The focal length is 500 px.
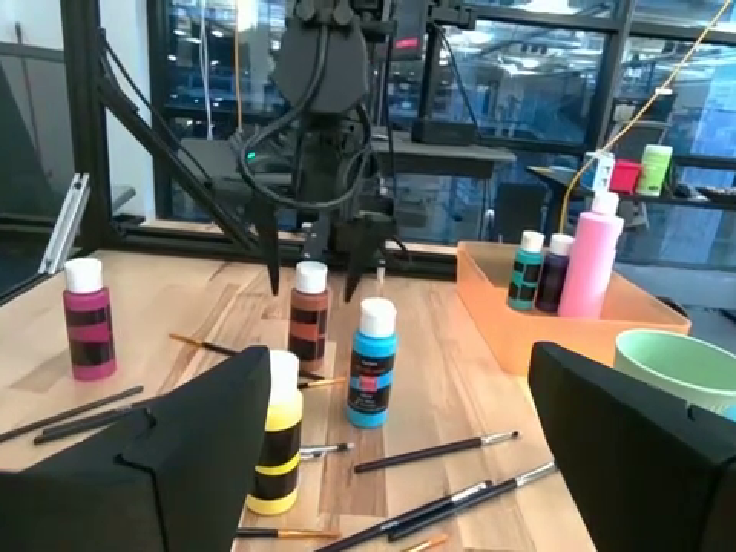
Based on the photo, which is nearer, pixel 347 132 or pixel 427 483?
pixel 427 483

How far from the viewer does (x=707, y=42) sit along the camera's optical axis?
3.356 meters

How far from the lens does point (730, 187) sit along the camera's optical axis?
2.426 m

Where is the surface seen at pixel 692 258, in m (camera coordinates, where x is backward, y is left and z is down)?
(-3.610, -2.354, -0.128)

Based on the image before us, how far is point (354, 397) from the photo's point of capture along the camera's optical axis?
38.6cm

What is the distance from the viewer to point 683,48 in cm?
342.2

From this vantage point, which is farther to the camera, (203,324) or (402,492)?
(203,324)

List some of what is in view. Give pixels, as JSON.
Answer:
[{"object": "green cup", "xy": [683, 382]}, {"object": "yellow bottle", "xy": [273, 433]}]

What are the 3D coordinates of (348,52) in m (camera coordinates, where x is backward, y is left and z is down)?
(-0.326, 0.013, -0.147)

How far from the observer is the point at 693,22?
3379mm

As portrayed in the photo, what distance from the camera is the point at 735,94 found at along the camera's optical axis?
343.9cm

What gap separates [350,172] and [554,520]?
282 millimetres

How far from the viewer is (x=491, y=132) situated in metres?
3.545

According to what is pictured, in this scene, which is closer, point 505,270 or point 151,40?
point 505,270

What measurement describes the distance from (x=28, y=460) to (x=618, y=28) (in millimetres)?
4018

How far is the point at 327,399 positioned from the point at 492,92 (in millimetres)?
3467

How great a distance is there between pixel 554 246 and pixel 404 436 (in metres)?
0.362

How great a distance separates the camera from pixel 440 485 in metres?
0.341
